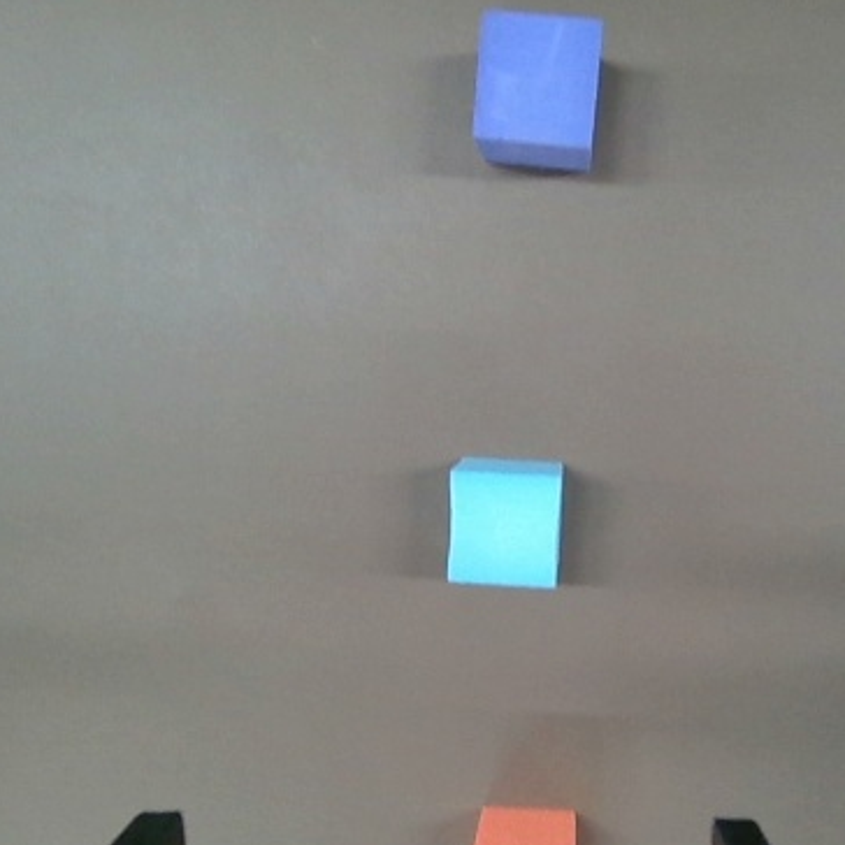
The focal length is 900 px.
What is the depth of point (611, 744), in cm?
56.3
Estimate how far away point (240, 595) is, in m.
0.559
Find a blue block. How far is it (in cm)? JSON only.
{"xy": [539, 56], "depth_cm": 43.9}
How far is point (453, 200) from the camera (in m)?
0.510
